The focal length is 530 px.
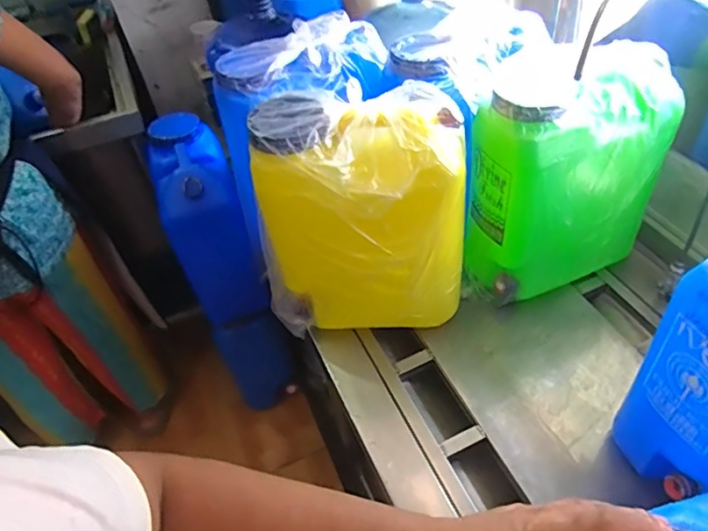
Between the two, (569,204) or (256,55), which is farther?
(256,55)

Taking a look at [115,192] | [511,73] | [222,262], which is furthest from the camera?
[115,192]

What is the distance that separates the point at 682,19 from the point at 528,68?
425 mm

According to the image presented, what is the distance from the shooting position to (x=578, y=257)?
38.62 inches

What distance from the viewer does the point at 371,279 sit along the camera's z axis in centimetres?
92.2

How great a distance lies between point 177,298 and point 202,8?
37.82 inches

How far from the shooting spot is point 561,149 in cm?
80.1

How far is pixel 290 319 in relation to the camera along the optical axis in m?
1.06

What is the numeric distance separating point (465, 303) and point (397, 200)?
1.165 feet

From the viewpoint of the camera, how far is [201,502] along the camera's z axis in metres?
0.35

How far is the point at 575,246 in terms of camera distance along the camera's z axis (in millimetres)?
946

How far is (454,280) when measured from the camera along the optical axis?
0.96 metres

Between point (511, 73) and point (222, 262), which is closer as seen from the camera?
point (511, 73)

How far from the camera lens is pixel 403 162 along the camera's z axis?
2.554ft

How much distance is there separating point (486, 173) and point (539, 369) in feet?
1.23

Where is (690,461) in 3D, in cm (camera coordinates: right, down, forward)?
(43.8, 25.4, 65.5)

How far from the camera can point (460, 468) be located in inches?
33.69

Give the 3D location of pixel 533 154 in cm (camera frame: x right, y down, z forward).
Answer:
(27.6, -16.9, 80.1)

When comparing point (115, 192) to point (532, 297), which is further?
point (115, 192)

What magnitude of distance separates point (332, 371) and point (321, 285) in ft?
0.58

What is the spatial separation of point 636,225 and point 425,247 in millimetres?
486

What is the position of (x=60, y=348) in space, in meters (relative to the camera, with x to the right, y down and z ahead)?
(-0.739, 0.213, 1.388)

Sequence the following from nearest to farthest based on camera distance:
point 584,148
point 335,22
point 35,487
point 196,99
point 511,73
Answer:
point 35,487, point 584,148, point 511,73, point 335,22, point 196,99
